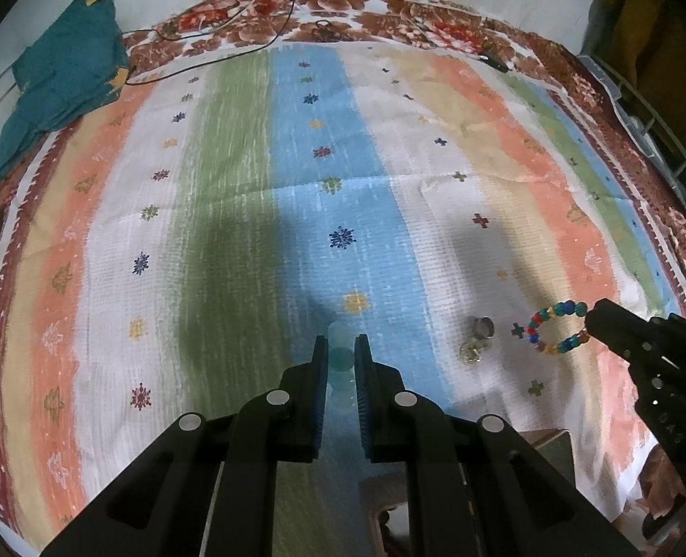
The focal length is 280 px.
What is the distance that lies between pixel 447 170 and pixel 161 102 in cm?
43.6

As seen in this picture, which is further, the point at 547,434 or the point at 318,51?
the point at 318,51

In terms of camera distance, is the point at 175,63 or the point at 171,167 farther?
the point at 175,63

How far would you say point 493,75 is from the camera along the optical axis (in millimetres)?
454

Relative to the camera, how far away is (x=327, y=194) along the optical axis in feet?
0.858

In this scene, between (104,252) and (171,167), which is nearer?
(104,252)

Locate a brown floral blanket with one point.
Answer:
(382, 13)

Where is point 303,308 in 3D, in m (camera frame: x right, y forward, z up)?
(-0.030, 0.215, -0.023)

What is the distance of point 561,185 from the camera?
0.316 metres

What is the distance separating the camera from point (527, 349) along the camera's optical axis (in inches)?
8.36

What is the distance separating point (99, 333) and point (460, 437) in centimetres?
27.6

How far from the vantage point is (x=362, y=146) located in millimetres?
293

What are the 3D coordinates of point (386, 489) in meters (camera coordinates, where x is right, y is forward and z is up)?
(0.032, 0.163, -0.153)

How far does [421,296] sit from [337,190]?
0.127 meters

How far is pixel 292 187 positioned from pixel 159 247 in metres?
0.140

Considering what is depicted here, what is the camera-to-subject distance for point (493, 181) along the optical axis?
11.34 inches

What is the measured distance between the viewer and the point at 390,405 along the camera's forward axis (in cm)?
7.4

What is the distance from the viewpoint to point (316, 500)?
0.153 meters
